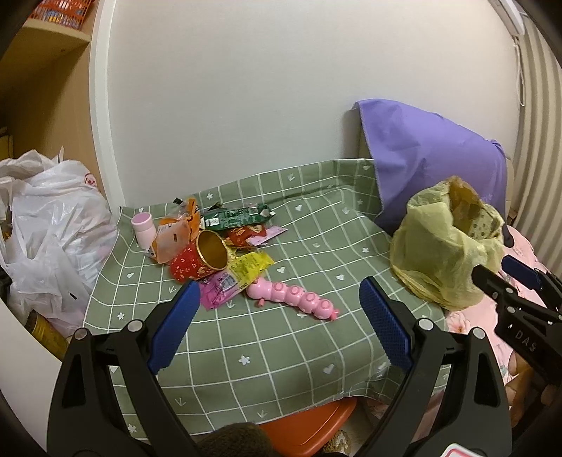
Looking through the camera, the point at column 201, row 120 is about 40.6 cm away.
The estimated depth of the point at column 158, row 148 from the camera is 40.7 cm.
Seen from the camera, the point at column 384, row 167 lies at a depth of 46.3 cm.
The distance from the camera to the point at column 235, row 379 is 21.3 cm.
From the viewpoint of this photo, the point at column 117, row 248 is 34.2 cm away.
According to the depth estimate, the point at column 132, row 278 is 33.6 cm from the camera.
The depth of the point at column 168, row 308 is 8.0 cm.
